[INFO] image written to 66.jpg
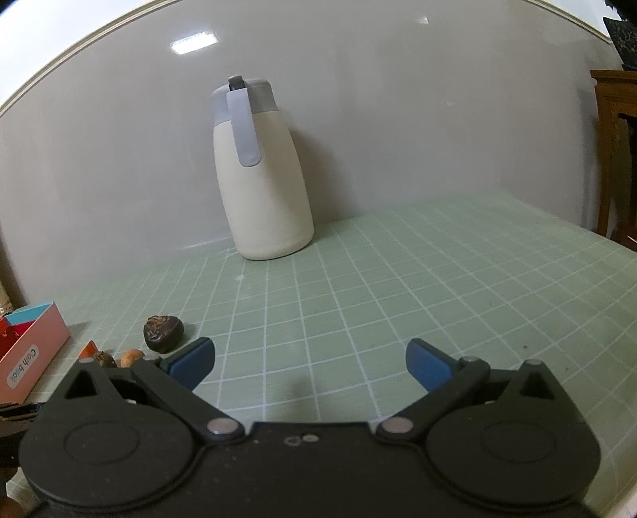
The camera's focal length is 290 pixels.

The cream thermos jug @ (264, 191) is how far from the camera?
0.395 m.

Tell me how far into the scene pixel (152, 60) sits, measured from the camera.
About 0.406 m from the camera.

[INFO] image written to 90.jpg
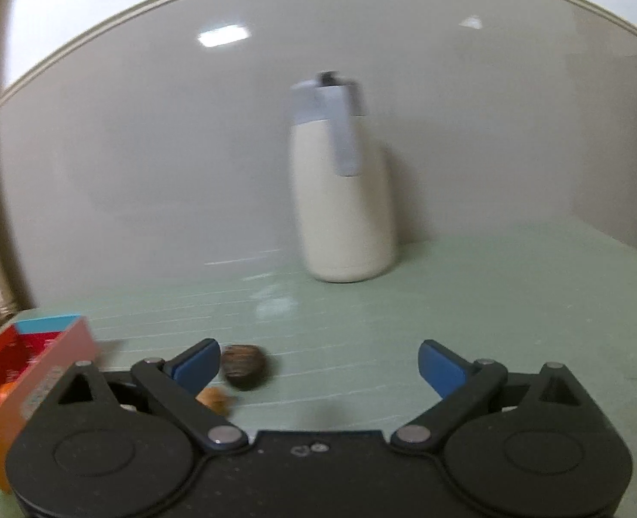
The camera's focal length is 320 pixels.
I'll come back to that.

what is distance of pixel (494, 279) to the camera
It's about 0.354 m away.

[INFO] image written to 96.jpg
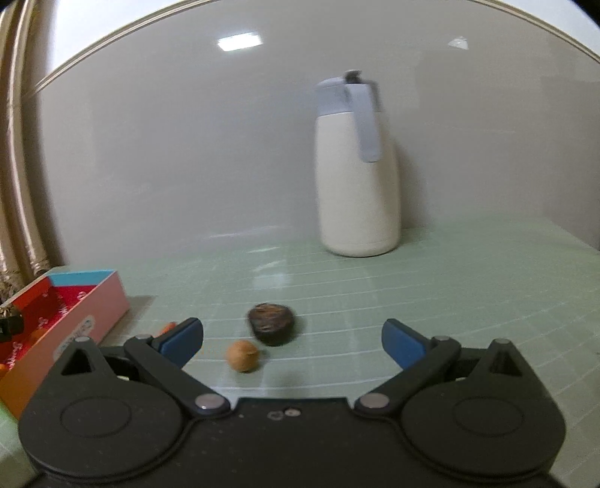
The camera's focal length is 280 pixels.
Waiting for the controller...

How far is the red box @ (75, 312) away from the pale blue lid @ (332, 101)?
0.417 m or so.

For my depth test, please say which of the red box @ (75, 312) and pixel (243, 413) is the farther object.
The red box @ (75, 312).

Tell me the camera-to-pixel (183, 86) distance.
I'd estimate 0.454 m.

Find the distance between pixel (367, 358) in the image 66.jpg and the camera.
That's 0.219 m.

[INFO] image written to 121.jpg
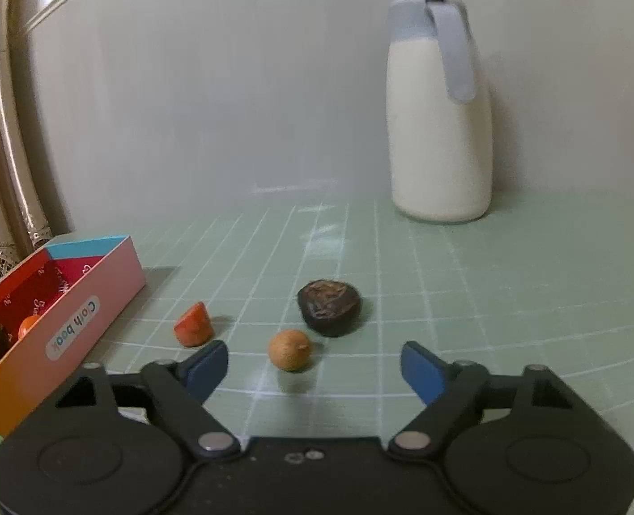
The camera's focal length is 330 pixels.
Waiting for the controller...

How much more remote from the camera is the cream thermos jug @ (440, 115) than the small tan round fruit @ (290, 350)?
Approximately 0.113 m.

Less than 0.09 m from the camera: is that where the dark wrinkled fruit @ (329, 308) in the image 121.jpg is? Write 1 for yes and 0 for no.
0

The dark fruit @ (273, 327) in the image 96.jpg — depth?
Roughly 0.242 m from the viewpoint.

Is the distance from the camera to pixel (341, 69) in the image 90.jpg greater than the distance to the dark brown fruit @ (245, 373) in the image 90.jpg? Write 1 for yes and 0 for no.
1

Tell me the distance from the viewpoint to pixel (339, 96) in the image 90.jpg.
Close to 0.320 m.

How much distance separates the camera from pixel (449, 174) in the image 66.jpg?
0.542 m or so.

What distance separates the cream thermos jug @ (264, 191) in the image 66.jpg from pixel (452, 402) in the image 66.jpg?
~0.374 m

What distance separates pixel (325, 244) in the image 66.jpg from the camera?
Looks like 0.452 m.

